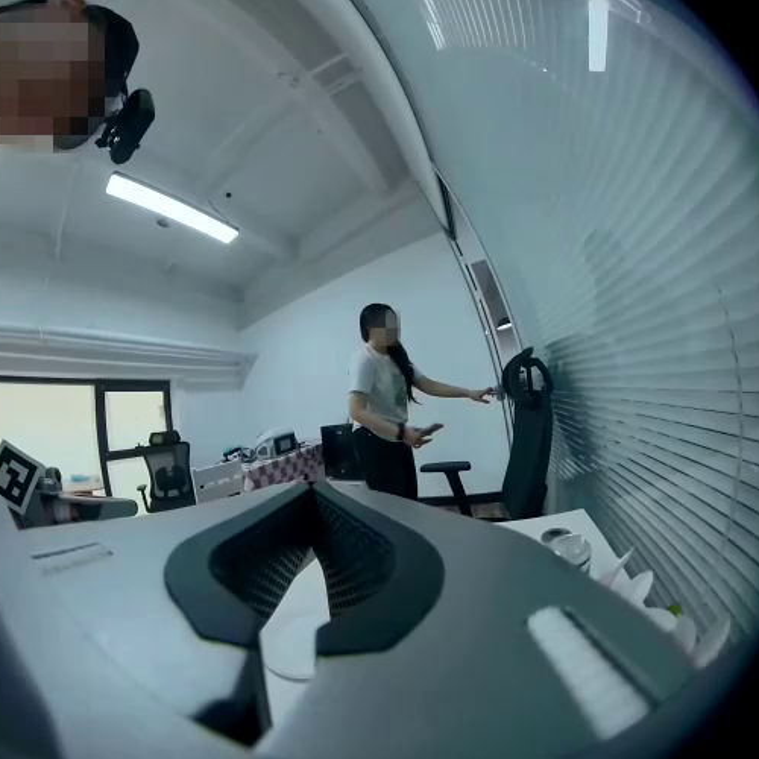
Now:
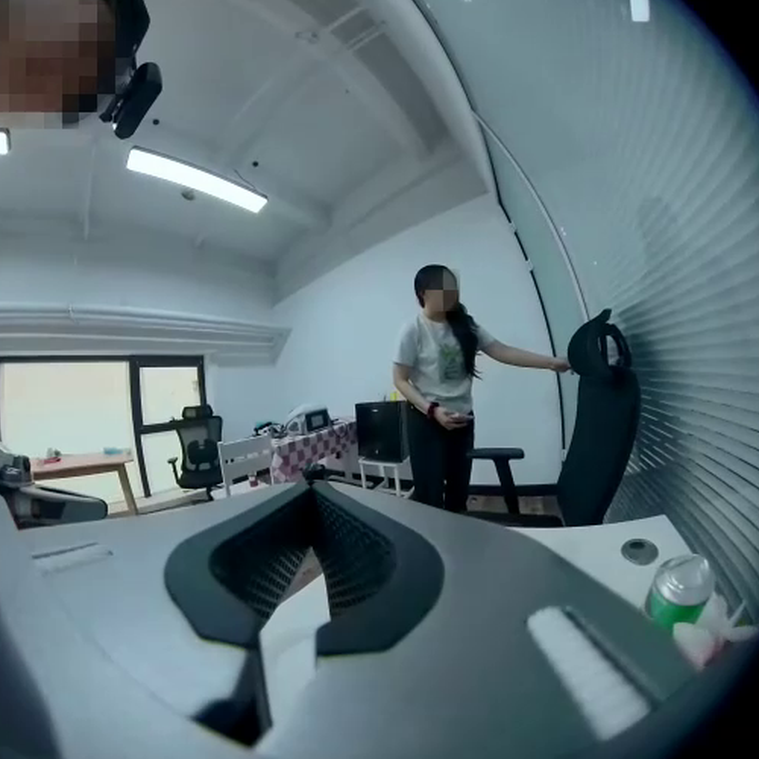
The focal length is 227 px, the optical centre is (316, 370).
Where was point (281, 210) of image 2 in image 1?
[251, 240]
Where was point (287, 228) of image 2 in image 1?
[255, 257]
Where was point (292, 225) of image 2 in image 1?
[260, 255]
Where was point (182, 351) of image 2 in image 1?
[149, 375]
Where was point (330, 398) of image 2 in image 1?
[296, 422]
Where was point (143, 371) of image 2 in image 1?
[109, 395]
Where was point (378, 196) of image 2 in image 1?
[342, 231]
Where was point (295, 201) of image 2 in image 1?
[264, 232]
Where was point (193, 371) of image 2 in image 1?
[159, 396]
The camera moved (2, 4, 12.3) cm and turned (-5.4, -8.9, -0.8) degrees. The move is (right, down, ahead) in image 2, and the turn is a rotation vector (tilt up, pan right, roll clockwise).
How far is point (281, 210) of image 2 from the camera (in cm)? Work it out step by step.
In image 1: (251, 240)
Lens distortion: too large to triangulate
Depth by eye ≈ 233.7 cm
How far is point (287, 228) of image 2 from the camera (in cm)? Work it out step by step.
In image 1: (255, 257)
Lens distortion: too large to triangulate
Depth by eye ≈ 297.4 cm
